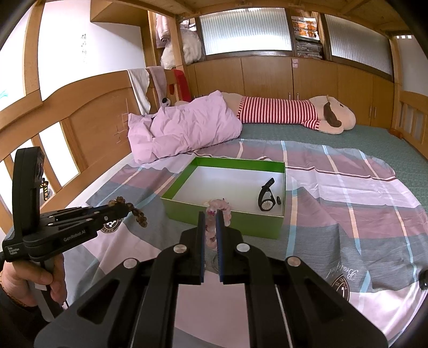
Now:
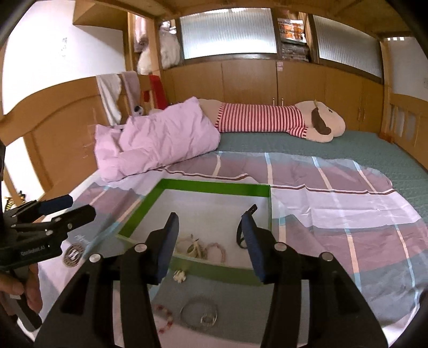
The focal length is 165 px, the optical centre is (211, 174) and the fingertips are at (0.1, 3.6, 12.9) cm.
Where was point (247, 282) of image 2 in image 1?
[265, 236]
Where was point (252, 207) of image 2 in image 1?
[270, 180]
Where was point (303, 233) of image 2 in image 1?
[311, 201]
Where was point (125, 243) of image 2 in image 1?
[168, 203]
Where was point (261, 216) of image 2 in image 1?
[277, 187]
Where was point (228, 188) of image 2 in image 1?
[251, 165]
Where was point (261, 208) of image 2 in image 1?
[277, 181]
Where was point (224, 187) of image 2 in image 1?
[247, 164]
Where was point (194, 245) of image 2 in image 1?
[225, 205]
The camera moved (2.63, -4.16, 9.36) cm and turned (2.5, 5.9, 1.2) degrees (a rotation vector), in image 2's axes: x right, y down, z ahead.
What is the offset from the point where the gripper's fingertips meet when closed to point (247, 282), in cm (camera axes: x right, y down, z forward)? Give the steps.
Match in image 1: (265, 236)
Lens distortion: too large to triangulate
Estimated depth ≈ 22.3 cm
Right of the camera ≈ 5.9 cm
Down from the camera ≈ 17.7 cm
From the fingertips = (right, down, depth) − fingertips = (5.9, 17.7, 22.3) − (0.1, 3.6, 12.9) = (5.8, 14.1, 9.4) cm
Is that point where the fingertips would close? no
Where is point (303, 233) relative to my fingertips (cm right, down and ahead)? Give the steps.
Match in image 1: (311, 201)
Lens distortion: too large to triangulate
Estimated depth ≈ 28.2 cm
Right of the camera ≈ 18.6 cm
Down from the camera ≈ 12.1 cm
From the fingertips = (right, down, depth) − fingertips = (18.6, 12.1, 28.2) − (0.1, 3.6, 12.9) = (18.5, 8.5, 15.3) cm
Is that point where the fingertips would close? no
